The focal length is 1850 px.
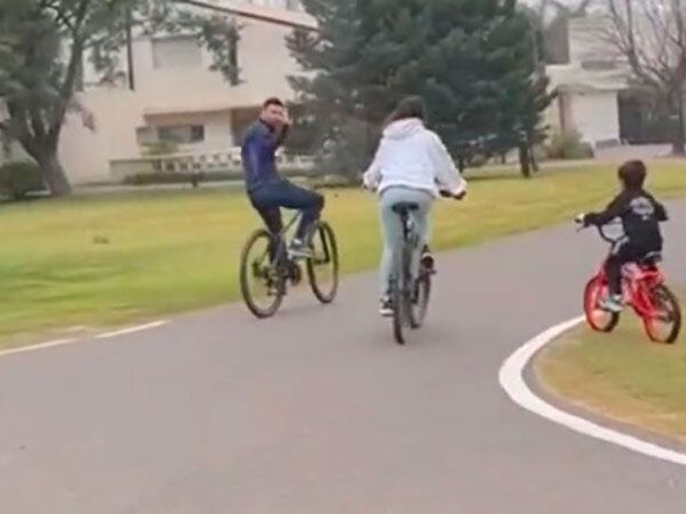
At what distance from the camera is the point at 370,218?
31.9m

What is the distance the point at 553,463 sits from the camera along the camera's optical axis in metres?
8.33

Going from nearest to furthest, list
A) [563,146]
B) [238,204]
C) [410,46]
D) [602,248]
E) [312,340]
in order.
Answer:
[312,340], [602,248], [238,204], [410,46], [563,146]

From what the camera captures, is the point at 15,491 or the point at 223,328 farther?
the point at 223,328

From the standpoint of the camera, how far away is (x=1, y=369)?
1252 centimetres

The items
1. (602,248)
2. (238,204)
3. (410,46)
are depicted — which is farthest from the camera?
(410,46)

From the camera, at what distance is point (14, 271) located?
76.9ft

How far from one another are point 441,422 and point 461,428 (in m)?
0.21

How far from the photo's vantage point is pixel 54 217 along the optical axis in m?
41.0

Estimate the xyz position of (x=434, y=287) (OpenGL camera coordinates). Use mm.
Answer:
(852, -282, -17350)

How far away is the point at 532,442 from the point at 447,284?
355 inches

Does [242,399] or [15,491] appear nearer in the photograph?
[15,491]

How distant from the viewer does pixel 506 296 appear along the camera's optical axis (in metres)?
16.4

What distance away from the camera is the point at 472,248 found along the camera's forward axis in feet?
77.1

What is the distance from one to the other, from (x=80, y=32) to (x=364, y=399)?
4529 centimetres

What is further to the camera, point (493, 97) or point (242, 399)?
point (493, 97)

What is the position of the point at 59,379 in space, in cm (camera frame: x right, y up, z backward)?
(-181, -78, -1178)

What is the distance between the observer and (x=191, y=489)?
26.2ft

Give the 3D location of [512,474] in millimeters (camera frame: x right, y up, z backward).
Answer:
(740, -952, -8104)

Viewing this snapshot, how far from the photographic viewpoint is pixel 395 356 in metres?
12.2

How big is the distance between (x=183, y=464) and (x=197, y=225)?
24630 millimetres

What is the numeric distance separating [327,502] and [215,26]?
5230 cm

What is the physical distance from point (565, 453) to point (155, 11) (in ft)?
166
